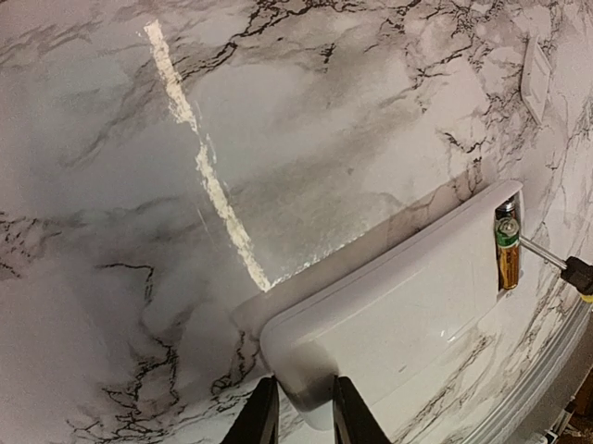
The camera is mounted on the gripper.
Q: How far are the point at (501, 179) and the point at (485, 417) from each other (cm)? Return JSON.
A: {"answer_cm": 22}
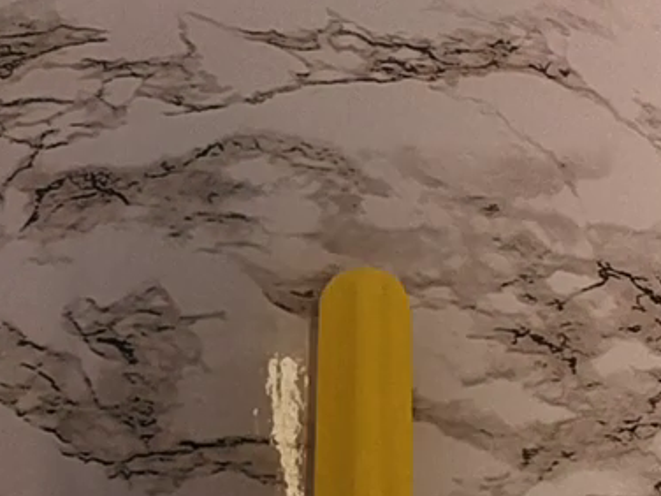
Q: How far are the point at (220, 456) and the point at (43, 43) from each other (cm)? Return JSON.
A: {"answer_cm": 12}
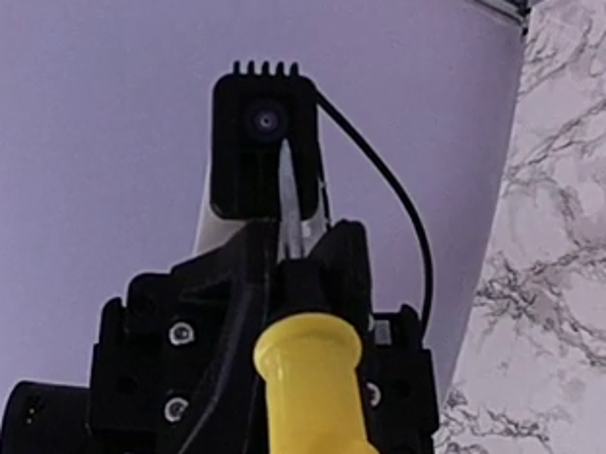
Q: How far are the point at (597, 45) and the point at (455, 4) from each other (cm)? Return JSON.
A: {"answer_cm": 25}
